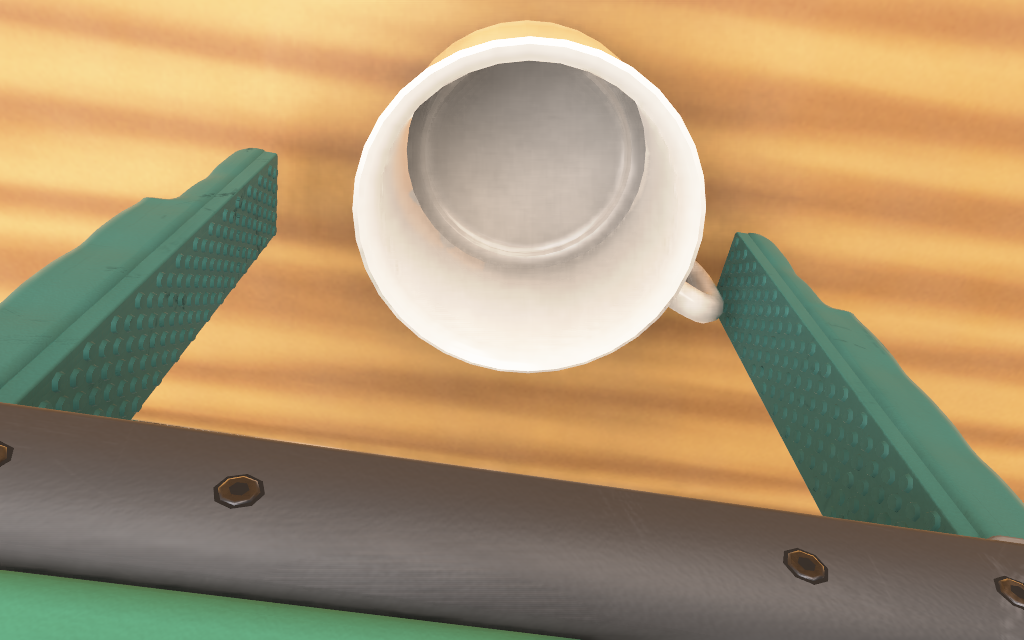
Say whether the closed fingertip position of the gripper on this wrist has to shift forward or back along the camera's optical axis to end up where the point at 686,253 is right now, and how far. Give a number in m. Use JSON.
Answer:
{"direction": "back", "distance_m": 0.039}

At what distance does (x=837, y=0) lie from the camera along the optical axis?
7.74 inches

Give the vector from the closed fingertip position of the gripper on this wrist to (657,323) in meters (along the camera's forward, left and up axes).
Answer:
(0.038, -0.051, -0.026)

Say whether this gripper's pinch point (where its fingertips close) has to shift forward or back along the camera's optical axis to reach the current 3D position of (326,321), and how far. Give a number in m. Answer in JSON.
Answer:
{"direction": "forward", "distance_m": 0.039}

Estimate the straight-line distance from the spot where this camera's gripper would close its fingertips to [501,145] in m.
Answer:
0.027

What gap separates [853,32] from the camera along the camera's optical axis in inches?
7.89

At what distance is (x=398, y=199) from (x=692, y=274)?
85 millimetres

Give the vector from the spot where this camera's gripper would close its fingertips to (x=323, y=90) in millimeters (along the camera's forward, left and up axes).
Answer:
(3, 53, 41)

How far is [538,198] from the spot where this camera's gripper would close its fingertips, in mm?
20

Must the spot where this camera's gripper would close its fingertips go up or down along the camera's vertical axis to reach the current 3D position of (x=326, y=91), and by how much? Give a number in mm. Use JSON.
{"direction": "up", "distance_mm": 41}

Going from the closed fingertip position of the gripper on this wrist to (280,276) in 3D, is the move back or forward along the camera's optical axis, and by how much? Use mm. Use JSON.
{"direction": "forward", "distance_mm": 31}

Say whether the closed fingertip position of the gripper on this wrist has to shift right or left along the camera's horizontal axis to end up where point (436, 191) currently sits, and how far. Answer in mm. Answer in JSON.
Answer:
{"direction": "left", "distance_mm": 21}

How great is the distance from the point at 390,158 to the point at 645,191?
0.075 metres

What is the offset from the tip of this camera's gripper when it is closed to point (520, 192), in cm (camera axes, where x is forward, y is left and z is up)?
(1.2, -0.4, 1.3)

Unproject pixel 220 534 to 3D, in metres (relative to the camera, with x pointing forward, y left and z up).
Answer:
(0.066, 0.027, -0.020)

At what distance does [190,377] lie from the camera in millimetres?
257

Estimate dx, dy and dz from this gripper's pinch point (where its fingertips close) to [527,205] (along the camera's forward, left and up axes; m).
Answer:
(0.014, -0.007, 0.010)

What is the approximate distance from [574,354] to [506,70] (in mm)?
83

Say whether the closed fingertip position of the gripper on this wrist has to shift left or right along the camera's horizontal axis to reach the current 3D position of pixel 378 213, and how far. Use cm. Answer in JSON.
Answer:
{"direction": "left", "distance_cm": 2.9}

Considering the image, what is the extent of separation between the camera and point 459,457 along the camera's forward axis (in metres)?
0.274
